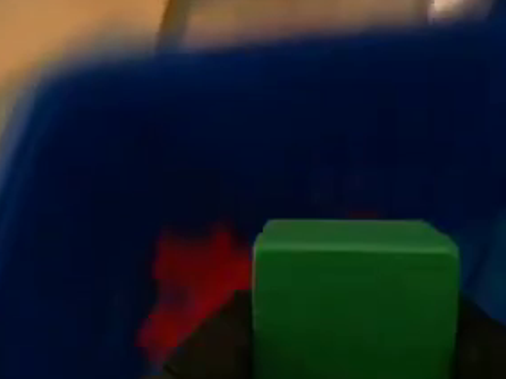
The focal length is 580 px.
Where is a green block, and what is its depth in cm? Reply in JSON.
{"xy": [356, 276], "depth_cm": 8.4}
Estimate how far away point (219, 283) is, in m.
0.478
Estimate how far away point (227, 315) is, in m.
0.092
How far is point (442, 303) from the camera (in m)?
0.084
